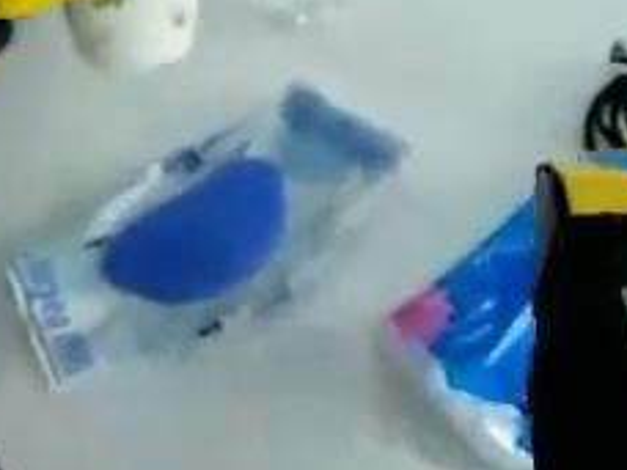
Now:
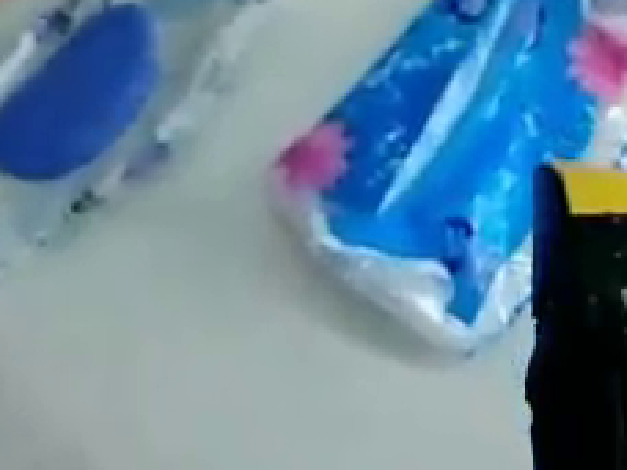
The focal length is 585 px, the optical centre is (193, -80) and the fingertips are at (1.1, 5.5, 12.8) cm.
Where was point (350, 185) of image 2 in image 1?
[452, 343]
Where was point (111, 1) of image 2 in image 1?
[244, 152]
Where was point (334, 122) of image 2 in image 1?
[441, 288]
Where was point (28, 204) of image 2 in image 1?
[149, 322]
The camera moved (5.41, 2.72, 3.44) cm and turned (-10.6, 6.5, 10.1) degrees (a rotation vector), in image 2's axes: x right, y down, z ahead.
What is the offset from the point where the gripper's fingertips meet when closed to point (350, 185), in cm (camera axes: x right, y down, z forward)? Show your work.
Same point in image 1: (452, 343)
Lens distortion: too large to triangulate
Depth by eye ≈ 16.5 cm
Right of the camera ≈ 4.9 cm
Down from the camera ≈ 8.3 cm
From the fingertips = (right, down, depth) - fingertips = (4.9, 8.3, 16.5) - (1.1, 5.5, 12.8) = (3.8, 2.8, 3.7) cm
Between the fingers? no
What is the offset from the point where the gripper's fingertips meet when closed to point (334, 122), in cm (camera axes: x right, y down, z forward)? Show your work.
Same point in image 1: (441, 288)
Lens distortion: too large to triangulate
Depth by eye ≈ 20.3 cm
Right of the camera ≈ 5.2 cm
Down from the camera ≈ 7.5 cm
From the fingertips = (right, down, depth) - fingertips = (5.2, 7.5, 20.3) - (1.1, 5.5, 12.8) = (4.1, 2.0, 7.5) cm
Between the fingers? no
